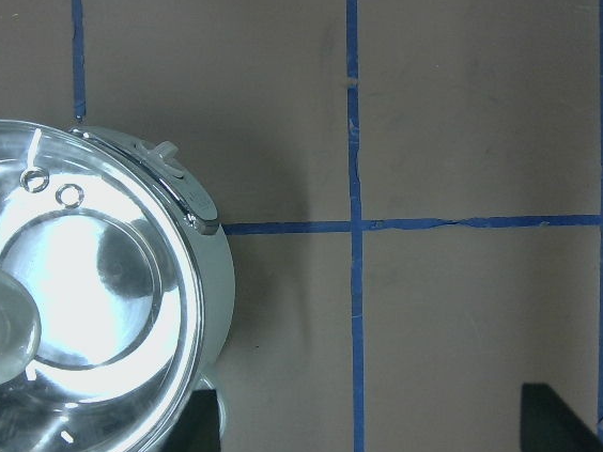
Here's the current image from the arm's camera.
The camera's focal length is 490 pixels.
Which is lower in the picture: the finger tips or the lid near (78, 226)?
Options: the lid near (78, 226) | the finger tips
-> the finger tips
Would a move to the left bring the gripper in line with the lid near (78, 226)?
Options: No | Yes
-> Yes
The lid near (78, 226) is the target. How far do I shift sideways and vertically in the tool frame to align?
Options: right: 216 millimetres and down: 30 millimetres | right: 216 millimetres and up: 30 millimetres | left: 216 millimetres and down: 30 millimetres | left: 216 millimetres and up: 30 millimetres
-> left: 216 millimetres and up: 30 millimetres
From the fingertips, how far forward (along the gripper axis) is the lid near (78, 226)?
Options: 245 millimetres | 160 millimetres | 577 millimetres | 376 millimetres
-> 245 millimetres
